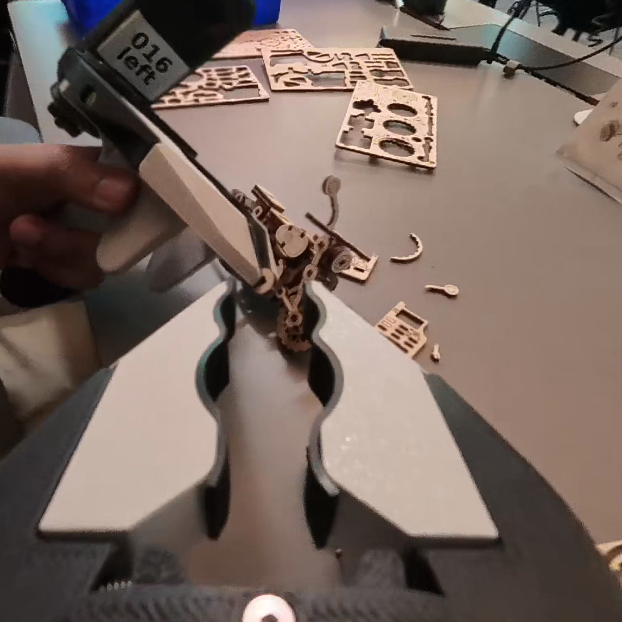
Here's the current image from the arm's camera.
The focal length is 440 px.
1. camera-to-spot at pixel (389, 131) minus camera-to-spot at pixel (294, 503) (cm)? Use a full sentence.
The spot at pixel (389, 131) sits deeper in the scene than the spot at pixel (294, 503), by 26.0 cm.
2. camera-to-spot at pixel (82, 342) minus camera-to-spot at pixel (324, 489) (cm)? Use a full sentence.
The spot at pixel (82, 342) sits deeper in the scene than the spot at pixel (324, 489), by 24.0 cm.
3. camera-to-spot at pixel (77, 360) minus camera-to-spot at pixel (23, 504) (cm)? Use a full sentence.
The spot at pixel (77, 360) sits deeper in the scene than the spot at pixel (23, 504), by 23.7 cm.
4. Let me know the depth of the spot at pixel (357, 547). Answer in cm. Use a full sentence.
The spot at pixel (357, 547) has a depth from the camera of 7.2 cm.
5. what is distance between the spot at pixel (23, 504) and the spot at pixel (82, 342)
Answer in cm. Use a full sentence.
From the spot at pixel (23, 504) to the spot at pixel (82, 342) it is 28.1 cm.
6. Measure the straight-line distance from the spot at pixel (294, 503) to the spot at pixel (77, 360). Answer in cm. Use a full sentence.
A string stretched from the spot at pixel (294, 503) to the spot at pixel (77, 360) would measure 20.1 cm.
